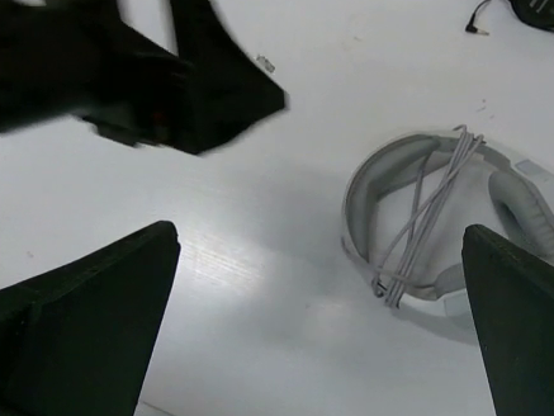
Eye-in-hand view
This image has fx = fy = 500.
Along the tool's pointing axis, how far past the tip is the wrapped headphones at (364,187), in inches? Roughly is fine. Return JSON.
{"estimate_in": 9}

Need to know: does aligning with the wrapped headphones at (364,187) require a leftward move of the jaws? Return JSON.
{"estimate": false}

